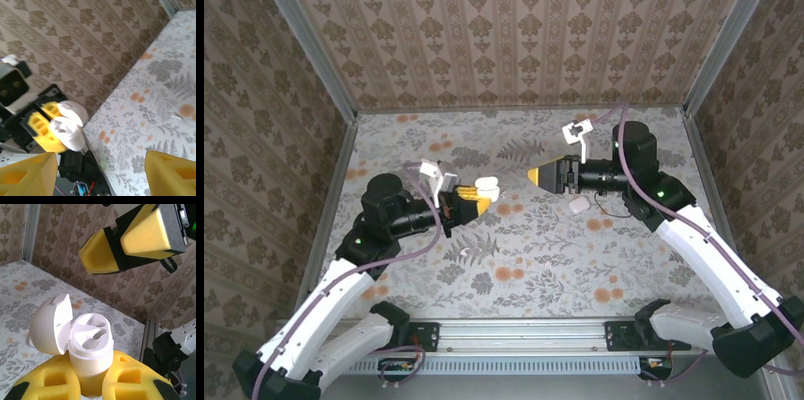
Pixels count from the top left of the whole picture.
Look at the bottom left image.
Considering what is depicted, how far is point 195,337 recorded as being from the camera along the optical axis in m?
0.43

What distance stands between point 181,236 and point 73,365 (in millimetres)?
155

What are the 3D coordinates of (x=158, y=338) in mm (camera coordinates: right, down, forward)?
(181, 108, 497)

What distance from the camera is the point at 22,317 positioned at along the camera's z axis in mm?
526

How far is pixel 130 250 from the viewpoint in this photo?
0.14 m

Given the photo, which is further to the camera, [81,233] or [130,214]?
[81,233]

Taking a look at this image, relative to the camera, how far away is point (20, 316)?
20.72 inches

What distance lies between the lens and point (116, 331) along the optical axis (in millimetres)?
655

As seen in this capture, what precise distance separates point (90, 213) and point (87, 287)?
345 mm

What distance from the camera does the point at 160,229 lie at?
135 millimetres

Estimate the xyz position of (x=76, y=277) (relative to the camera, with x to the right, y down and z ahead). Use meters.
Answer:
(-0.116, -0.130, 0.858)

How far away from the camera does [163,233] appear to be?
0.14m

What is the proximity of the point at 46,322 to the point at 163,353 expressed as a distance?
1.535 feet

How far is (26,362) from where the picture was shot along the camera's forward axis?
41.1 centimetres

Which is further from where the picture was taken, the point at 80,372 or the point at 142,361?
the point at 142,361

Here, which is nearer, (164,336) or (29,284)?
(164,336)

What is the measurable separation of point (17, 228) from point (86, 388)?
2.862ft
